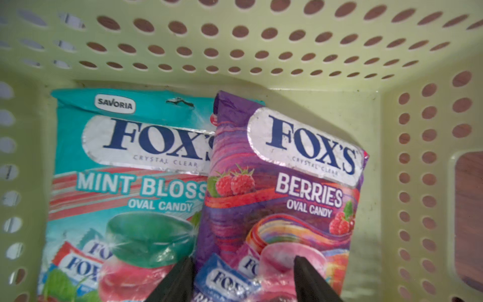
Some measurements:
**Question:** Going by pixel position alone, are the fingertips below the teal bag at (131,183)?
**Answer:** yes

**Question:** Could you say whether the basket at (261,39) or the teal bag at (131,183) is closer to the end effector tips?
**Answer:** the teal bag

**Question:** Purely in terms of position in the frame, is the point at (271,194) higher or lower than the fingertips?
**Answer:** higher

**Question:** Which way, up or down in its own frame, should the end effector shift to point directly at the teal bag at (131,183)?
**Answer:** up

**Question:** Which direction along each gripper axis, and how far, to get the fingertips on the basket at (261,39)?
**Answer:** 10 mm right, 101 mm up, 40 mm forward

